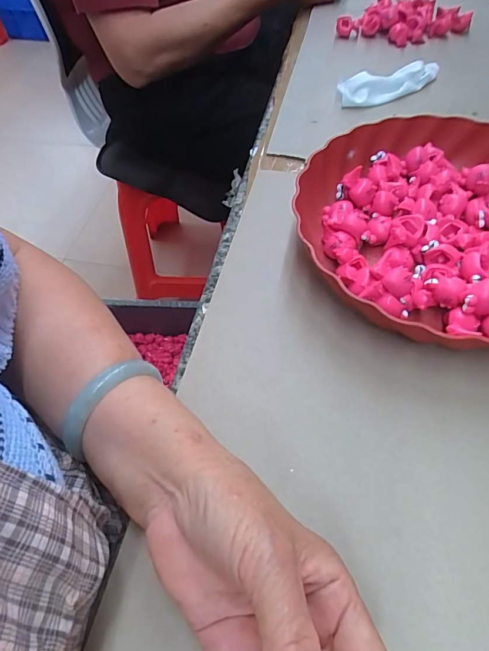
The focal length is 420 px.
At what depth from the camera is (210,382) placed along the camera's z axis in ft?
0.991

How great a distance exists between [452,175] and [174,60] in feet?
1.500

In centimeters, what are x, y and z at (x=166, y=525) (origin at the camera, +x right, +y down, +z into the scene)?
(-3.6, 9.3, 19.6)

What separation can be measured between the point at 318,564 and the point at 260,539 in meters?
0.037

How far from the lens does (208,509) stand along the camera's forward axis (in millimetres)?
180

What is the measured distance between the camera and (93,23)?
581 millimetres

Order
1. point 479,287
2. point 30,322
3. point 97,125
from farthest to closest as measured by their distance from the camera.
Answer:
point 97,125
point 479,287
point 30,322

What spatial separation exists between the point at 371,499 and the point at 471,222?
0.820 feet

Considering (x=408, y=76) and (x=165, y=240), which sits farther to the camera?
(x=165, y=240)

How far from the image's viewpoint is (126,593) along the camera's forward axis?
0.231m

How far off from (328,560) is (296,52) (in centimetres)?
65.4

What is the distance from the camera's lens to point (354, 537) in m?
0.239

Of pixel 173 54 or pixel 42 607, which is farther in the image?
pixel 173 54

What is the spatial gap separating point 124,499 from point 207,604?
63 millimetres

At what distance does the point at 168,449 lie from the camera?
209 millimetres

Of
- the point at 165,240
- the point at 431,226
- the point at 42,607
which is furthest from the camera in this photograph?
the point at 165,240

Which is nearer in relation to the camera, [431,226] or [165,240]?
[431,226]

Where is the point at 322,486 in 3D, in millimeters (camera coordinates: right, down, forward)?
(48, 98, 256)

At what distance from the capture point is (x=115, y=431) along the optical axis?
0.733ft

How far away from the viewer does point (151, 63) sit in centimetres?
61.6

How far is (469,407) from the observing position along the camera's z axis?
0.284 meters

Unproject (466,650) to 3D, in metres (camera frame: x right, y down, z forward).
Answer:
(0.111, 0.162, 0.210)

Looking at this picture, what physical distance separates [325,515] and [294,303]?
159 millimetres
